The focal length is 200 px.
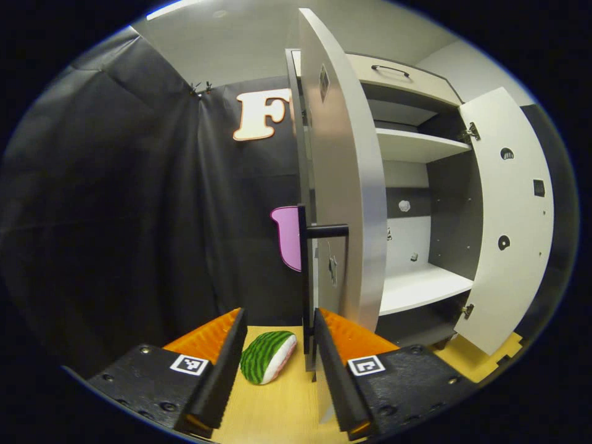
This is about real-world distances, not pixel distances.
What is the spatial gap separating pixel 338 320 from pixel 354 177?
0.352 ft

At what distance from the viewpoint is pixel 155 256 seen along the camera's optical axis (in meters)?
0.449

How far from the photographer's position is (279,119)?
0.699 meters

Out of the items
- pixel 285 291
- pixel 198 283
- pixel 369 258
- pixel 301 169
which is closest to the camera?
pixel 369 258

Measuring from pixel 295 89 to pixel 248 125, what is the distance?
0.449 metres

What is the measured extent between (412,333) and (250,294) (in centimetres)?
68.0

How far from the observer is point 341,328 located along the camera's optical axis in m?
0.105

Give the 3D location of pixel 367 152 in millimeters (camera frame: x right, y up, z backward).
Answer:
(42, 46, -103)

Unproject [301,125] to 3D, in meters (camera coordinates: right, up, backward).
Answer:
(0.012, 0.197, -0.316)

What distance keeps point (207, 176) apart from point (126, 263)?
1.645 feet

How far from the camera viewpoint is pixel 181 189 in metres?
0.600

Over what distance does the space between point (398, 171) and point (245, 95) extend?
2.350ft

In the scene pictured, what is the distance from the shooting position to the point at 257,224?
29.71 inches

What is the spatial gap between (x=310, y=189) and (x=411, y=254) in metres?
0.575

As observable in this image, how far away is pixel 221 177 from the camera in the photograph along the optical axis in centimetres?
71.9

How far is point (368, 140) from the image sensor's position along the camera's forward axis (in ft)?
0.336

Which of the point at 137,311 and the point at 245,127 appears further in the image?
the point at 245,127

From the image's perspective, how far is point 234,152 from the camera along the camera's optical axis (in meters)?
0.711

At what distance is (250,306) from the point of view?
31.49 inches

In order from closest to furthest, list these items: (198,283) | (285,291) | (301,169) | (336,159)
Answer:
(336,159), (301,169), (198,283), (285,291)

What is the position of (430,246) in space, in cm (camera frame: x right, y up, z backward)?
(54.3, -11.0, -65.7)

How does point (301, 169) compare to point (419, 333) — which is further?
point (419, 333)

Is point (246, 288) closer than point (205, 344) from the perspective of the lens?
No
